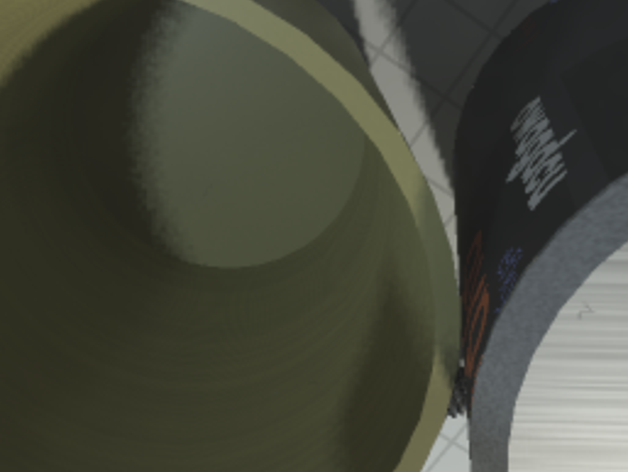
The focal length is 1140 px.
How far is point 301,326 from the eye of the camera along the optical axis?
0.660ft

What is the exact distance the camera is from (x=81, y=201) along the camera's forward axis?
0.223 metres

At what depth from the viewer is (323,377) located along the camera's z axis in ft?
0.595

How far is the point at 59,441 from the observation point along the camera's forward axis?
17.9 centimetres

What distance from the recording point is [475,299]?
0.136 m

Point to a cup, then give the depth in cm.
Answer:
(94, 280), 21.3 cm
